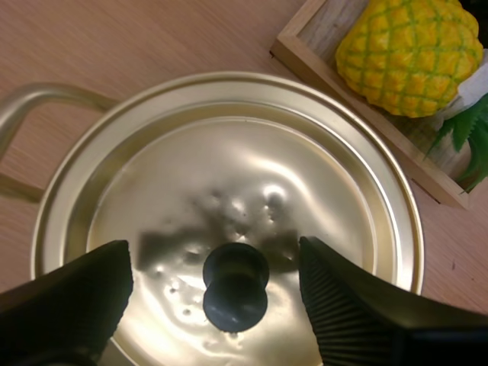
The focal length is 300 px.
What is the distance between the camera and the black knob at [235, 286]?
3.9 inches
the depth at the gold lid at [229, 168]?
5.1 inches
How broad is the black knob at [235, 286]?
0.8 inches
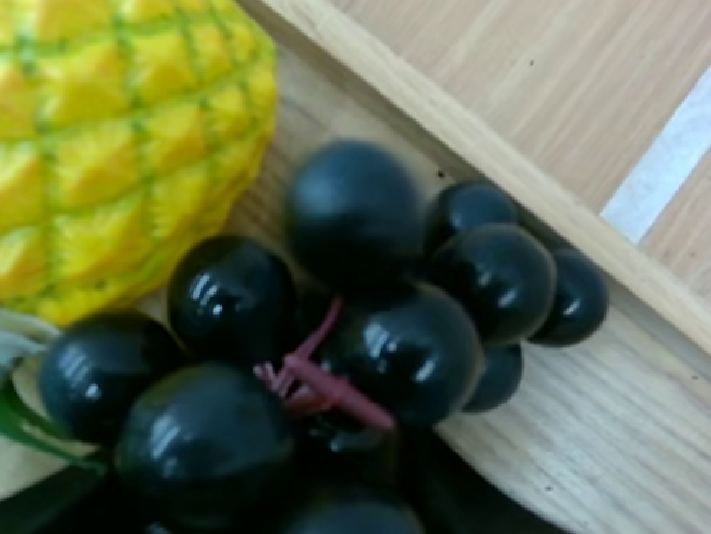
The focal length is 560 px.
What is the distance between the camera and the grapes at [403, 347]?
3.1 inches
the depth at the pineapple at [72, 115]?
3.0 inches
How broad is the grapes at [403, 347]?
0.9 inches
